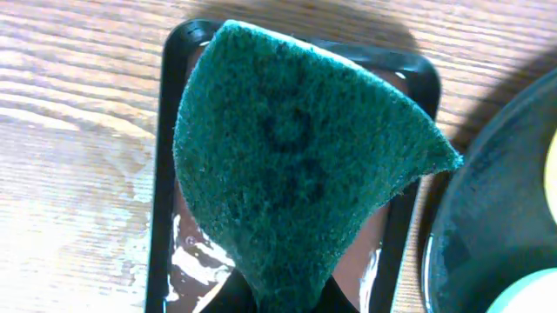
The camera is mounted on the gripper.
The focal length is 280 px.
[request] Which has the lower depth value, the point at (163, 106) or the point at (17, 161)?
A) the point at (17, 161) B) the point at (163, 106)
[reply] B) the point at (163, 106)
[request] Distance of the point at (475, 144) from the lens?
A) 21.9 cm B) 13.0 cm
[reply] A) 21.9 cm
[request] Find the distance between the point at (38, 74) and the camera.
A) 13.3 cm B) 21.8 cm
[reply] B) 21.8 cm
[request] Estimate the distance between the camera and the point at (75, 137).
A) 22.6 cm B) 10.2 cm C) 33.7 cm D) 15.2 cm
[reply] A) 22.6 cm
